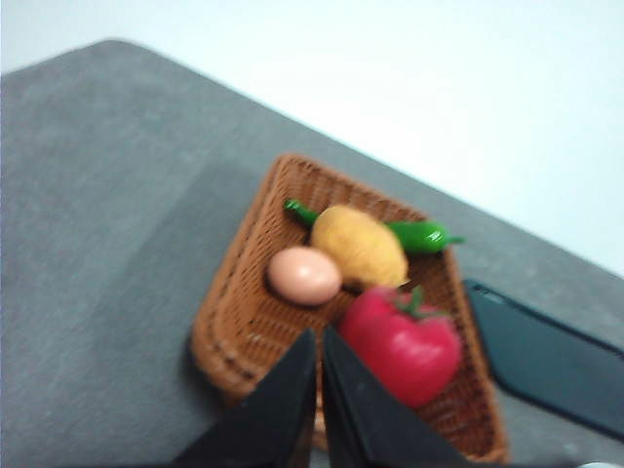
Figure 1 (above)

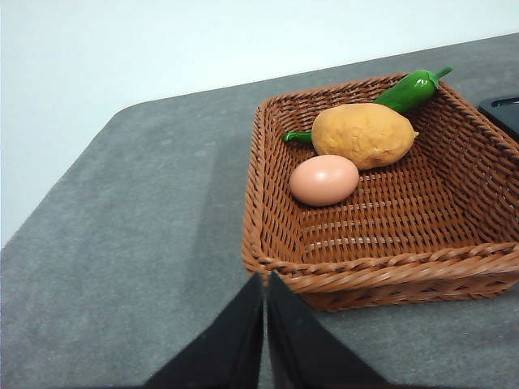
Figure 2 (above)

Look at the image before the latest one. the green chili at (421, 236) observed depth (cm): 42
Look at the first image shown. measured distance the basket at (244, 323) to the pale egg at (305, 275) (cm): 6
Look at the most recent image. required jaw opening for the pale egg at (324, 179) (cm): 6
